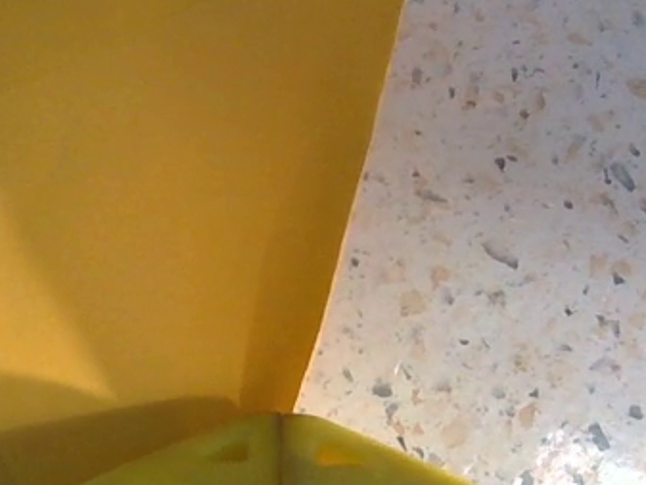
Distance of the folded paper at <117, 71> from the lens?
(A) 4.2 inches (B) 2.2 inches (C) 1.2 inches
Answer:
(A)
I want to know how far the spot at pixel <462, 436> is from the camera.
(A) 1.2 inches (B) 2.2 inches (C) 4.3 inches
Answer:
(C)
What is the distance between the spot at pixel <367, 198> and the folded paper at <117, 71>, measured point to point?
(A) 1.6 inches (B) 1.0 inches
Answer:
(A)
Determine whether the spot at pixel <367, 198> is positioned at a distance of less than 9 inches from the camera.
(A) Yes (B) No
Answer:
(A)
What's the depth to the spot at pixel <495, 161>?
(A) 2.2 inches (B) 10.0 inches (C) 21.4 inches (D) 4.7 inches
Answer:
(D)
